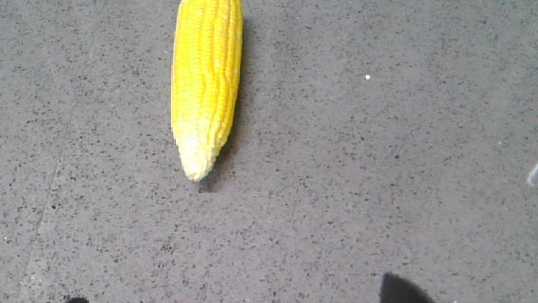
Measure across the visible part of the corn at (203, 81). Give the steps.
True size: about 4.6 cm
Edges: (172, 79), (238, 84)
Size in the image = sqrt((238 - 172)^2 + (84 - 79)^2) = 66 px
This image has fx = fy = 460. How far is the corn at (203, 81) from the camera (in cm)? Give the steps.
Depth = focal length * true size / size in the image = 460 * 4.6 / 66 = 32.1 cm
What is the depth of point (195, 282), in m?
0.28
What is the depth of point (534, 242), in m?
0.28
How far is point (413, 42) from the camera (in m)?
0.39
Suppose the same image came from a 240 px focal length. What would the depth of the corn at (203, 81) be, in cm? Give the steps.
Depth = focal length * true size / size in the image = 240 * 4.6 / 66 = 16.7 cm
